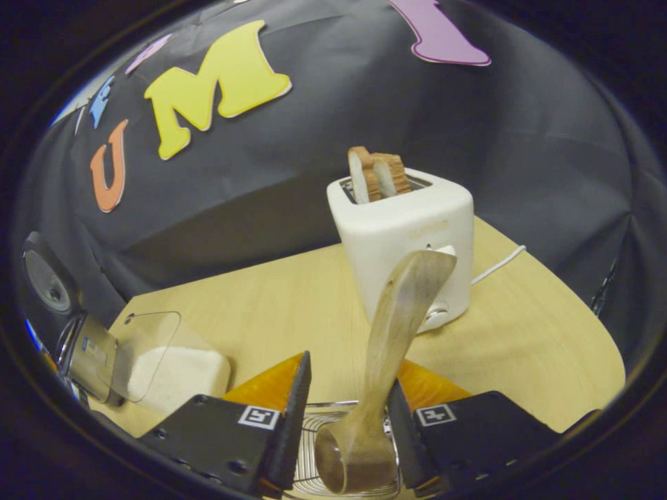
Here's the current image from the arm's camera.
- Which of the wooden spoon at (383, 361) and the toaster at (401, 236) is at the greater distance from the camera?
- the toaster
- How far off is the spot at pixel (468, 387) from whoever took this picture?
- roughly 145 mm
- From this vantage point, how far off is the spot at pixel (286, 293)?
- roughly 370 mm
